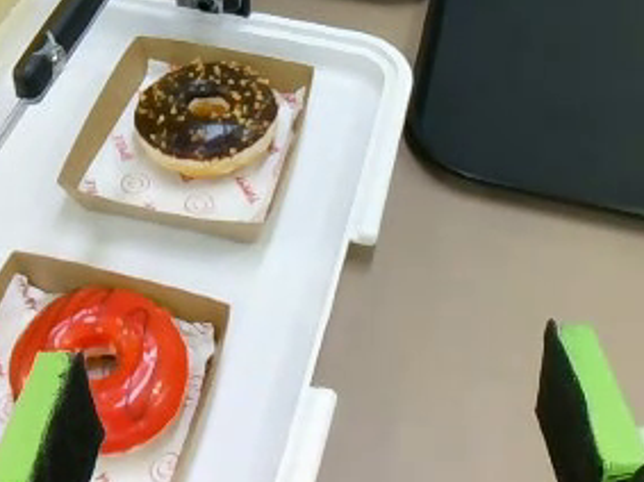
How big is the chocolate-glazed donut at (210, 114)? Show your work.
Physical size ≈ 9.0 cm
Opposite edges: (135, 119), (274, 119)
Apparent size = 274 − 135 = 139 px
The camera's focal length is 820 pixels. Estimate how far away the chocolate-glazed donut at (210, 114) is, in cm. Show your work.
Distance = focal length × physical size ÷ apparent size = 820 × 9.0 ÷ 139 = 53.1 cm
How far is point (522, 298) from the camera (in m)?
0.474
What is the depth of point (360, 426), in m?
0.419
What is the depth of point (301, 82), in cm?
56.6
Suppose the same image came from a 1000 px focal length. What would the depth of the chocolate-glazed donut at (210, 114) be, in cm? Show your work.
Distance = focal length × physical size ÷ apparent size = 1000 × 9.0 ÷ 139 = 64.7 cm
